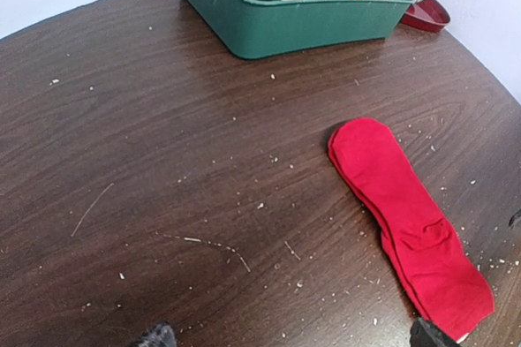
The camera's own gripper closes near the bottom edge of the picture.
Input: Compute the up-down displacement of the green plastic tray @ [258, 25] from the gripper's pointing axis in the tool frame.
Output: Around 123 mm up, I think.
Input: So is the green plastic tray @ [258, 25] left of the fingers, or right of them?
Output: Hmm, left.
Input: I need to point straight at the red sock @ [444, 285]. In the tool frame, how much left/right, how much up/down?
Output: Shift 133 mm to the right and 88 mm down.
